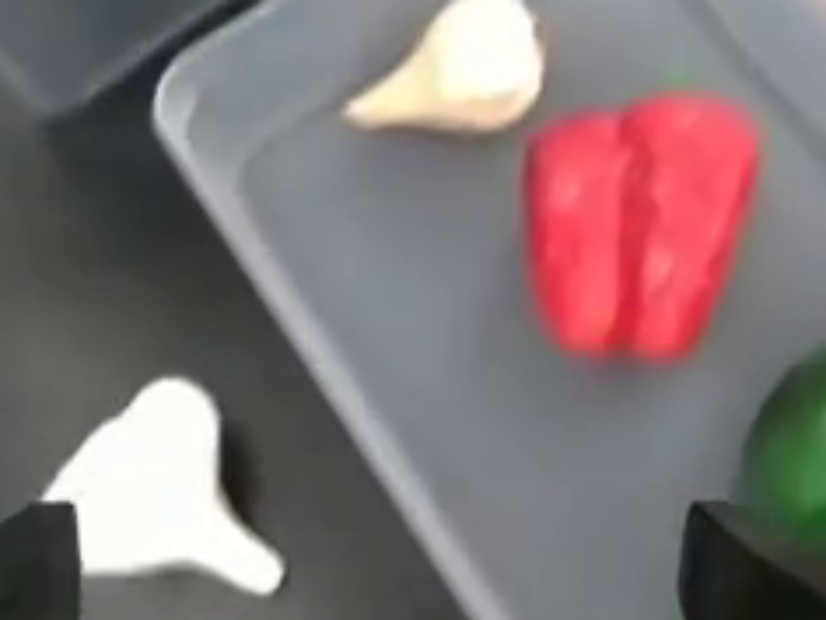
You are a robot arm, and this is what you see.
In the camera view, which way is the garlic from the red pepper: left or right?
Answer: left
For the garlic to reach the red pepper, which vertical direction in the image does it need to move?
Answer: down
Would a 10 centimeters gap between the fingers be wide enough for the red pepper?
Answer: yes
